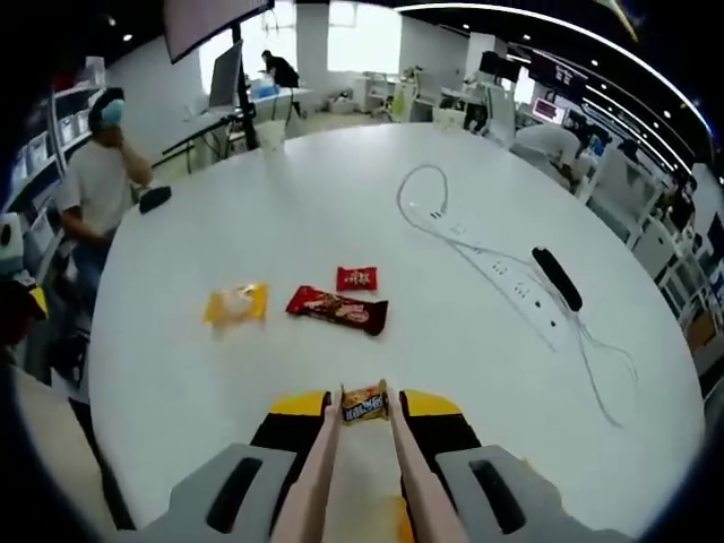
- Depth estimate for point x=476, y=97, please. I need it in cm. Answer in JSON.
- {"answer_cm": 256.1}
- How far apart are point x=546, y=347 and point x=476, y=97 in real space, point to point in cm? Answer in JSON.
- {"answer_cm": 397.8}
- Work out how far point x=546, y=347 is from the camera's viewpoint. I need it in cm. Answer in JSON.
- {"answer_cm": 21.2}
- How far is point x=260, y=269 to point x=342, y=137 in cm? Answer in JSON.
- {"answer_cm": 49.2}
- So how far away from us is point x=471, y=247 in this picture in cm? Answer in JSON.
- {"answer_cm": 30.8}
